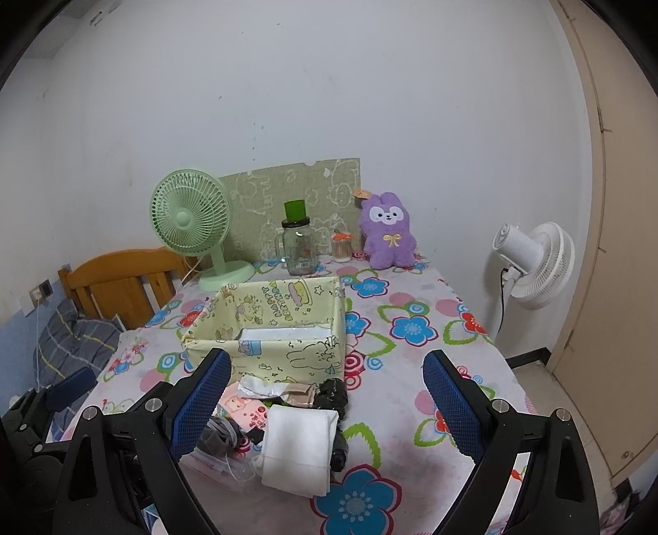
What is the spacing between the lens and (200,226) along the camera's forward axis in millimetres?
502

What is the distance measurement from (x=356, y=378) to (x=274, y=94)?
71.6 centimetres

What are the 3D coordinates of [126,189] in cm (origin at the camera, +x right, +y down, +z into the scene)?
(-71.1, -32.9, 64.5)

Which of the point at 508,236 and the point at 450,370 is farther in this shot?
the point at 508,236

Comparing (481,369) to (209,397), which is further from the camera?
(481,369)

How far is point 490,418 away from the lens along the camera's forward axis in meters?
0.060

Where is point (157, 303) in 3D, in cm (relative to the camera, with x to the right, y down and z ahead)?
(-66.3, 8.3, 82.7)

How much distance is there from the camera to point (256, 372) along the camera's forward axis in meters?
0.279

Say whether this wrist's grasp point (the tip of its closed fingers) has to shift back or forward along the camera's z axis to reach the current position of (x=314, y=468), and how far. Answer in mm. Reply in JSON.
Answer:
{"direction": "forward", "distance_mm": 48}

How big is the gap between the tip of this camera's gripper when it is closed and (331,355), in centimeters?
13.3

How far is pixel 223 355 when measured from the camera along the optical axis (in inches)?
4.01

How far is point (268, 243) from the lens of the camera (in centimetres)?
75.2

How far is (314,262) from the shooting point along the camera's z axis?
642 millimetres

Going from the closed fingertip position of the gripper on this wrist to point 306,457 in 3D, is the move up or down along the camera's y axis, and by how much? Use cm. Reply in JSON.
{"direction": "down", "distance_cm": 11.9}

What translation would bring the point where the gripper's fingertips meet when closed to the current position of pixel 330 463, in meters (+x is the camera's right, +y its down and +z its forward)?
(0.002, 0.131, 0.062)

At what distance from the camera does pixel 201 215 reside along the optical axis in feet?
1.613

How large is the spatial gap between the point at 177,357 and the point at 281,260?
1.447 ft

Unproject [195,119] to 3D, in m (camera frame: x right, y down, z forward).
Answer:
(-0.395, -0.488, 0.571)

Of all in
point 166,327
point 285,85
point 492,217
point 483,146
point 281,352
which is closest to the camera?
point 281,352

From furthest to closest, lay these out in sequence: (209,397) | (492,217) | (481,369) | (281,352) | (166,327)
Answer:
(492,217) → (166,327) → (481,369) → (281,352) → (209,397)

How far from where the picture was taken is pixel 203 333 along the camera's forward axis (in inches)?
12.22

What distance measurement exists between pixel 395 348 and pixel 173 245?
0.535 meters

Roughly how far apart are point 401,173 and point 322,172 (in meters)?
0.227

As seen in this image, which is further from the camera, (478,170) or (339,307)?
(478,170)

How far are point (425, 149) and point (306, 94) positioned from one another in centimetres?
37.1

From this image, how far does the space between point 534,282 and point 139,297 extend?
1.359m

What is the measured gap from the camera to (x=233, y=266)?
0.703m
